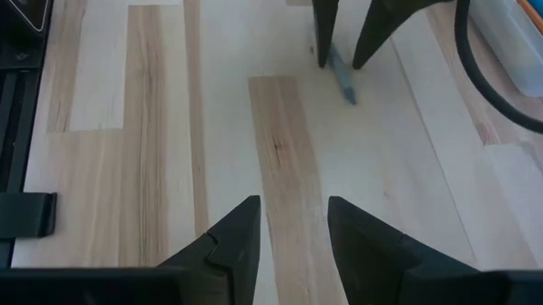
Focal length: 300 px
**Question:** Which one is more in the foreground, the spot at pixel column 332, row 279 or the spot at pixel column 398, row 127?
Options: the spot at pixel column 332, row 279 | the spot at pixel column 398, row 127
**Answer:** the spot at pixel column 332, row 279

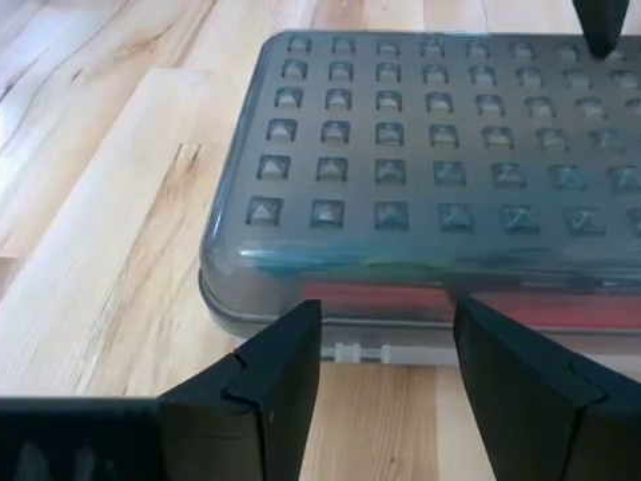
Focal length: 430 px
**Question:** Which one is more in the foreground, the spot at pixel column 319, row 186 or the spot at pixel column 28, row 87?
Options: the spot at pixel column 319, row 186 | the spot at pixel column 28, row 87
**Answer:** the spot at pixel column 319, row 186

